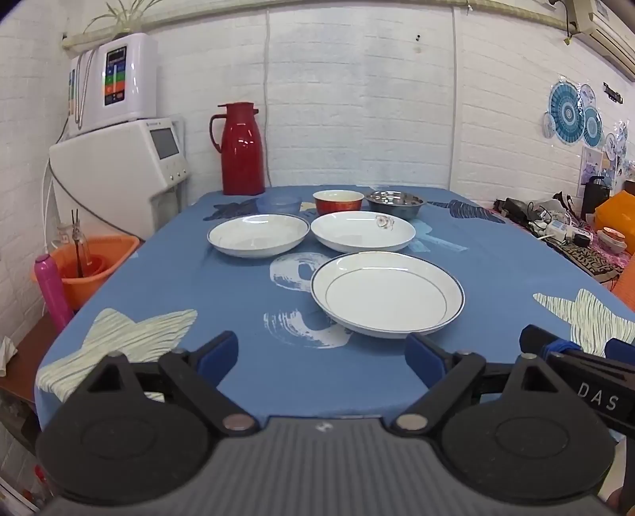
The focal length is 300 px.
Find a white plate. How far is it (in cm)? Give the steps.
Position in the image: (380, 294)
Opposite edges: (311, 288), (464, 302)
Apparent size = √((464 - 311)² + (302 - 288)²) = 154 px
Physical size ≈ 17.3 cm
Depth = focal length · physical size / apparent size = 300 · 17.3 / 154 = 33.7 cm
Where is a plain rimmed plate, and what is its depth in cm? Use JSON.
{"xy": [274, 233], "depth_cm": 53.5}
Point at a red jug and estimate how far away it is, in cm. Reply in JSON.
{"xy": [241, 147], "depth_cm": 81.7}
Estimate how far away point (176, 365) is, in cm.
8.0
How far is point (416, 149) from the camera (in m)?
0.980
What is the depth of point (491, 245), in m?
0.528
